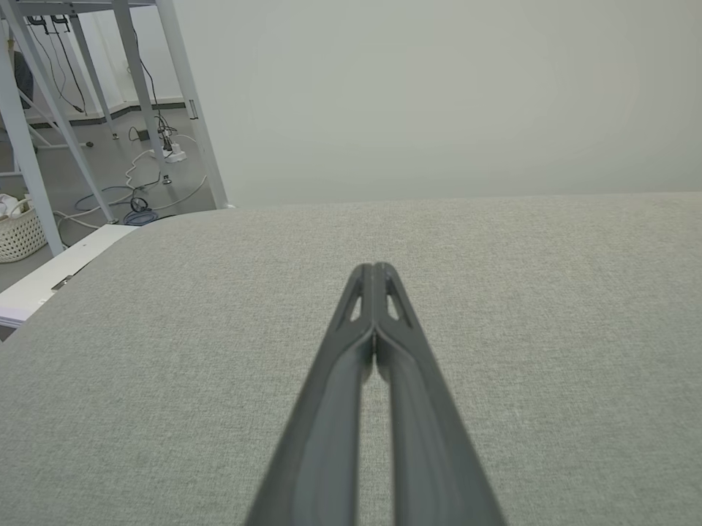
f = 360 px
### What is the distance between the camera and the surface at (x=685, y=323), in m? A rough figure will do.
0.25

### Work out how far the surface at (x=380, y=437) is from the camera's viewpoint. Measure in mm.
213

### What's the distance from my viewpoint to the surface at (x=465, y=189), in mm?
704

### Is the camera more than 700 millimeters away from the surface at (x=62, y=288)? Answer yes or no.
no

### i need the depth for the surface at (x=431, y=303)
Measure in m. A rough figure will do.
0.29

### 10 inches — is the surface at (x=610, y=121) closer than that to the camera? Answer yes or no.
no

